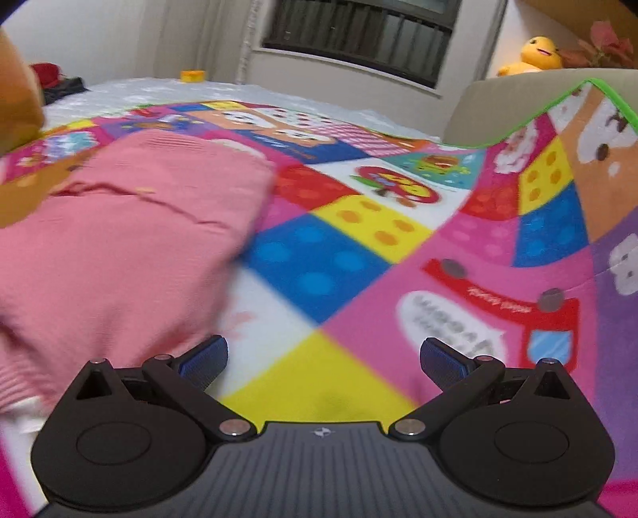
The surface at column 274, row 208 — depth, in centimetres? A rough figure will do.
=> 27 centimetres
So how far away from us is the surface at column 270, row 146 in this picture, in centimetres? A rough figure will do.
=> 43 centimetres
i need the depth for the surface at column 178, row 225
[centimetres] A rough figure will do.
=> 18 centimetres
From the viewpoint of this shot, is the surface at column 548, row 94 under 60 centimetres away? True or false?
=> True
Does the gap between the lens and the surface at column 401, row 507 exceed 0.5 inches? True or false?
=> True
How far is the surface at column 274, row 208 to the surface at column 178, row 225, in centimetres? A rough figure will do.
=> 11 centimetres
